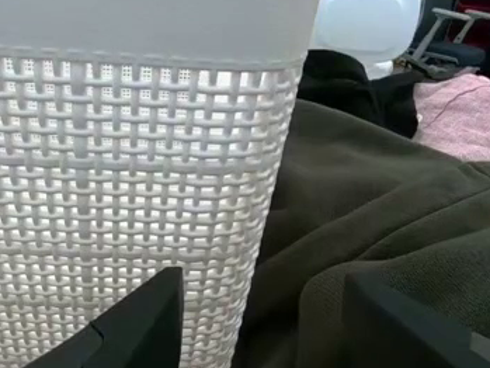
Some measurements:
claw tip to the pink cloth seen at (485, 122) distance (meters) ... 0.39
